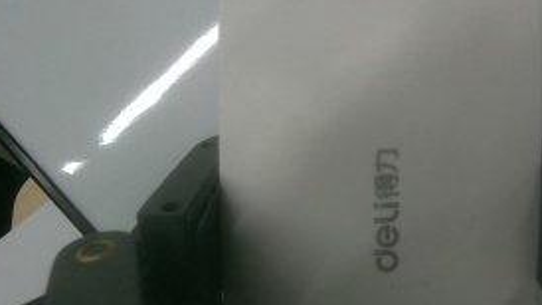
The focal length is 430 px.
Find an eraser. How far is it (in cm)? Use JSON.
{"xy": [378, 125], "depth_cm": 7.9}
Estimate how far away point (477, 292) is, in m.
0.079
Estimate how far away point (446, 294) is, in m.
0.079
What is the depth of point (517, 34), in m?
0.080
